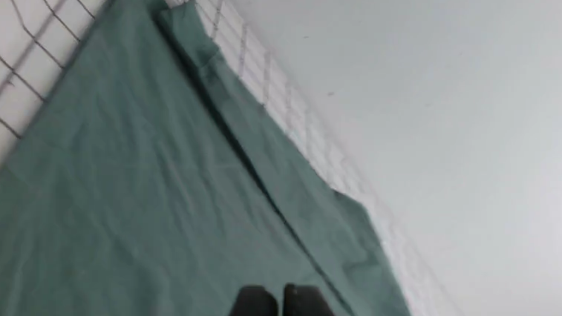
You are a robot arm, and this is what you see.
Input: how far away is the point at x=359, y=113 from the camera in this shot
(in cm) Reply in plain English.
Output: The camera sees the point at x=359, y=113 at a depth of 89 centimeters.
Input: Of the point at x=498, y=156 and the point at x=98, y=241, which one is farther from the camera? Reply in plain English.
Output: Between the point at x=98, y=241 and the point at x=498, y=156, the more distant from the lens is the point at x=498, y=156.
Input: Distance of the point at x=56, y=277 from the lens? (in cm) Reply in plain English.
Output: Seen from the camera, the point at x=56, y=277 lies at a depth of 32 centimeters.
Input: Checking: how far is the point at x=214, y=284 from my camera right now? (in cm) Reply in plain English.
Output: Along the camera's viewing axis, the point at x=214, y=284 is 45 centimeters out.
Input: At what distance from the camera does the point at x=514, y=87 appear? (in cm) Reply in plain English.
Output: The distance from the camera to the point at x=514, y=87 is 86 centimeters.
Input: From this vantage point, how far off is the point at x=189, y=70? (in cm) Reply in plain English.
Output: The distance between the lens and the point at x=189, y=70 is 57 centimeters.
